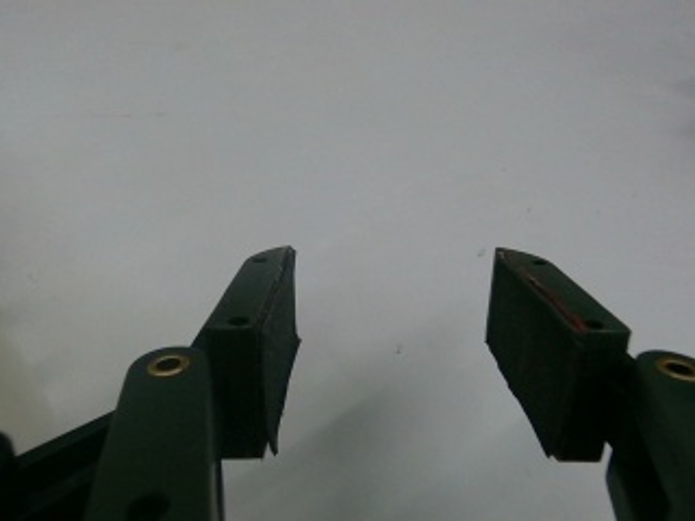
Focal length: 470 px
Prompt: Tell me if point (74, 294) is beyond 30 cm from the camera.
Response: No.

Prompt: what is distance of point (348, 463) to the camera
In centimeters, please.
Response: 11.8

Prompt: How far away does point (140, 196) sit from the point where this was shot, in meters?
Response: 0.176

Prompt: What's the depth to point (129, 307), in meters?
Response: 0.143

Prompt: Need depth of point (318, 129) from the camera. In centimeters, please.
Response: 21.6

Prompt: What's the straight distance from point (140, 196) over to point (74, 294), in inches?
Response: 1.9

